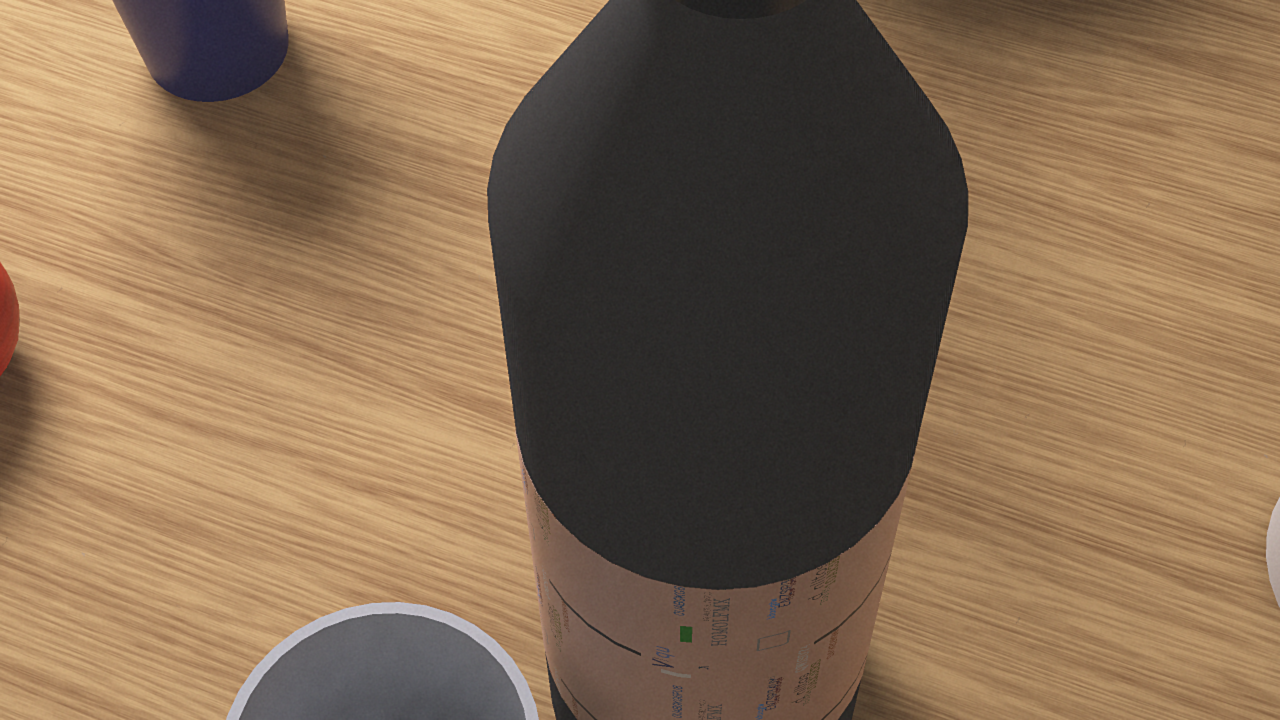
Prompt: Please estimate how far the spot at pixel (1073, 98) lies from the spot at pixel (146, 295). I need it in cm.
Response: 32.1

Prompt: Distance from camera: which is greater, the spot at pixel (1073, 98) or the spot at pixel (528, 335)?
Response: spot at pixel (1073, 98)

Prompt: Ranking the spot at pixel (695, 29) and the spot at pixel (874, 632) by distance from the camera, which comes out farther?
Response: spot at pixel (874, 632)

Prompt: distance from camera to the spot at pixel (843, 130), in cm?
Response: 30.3

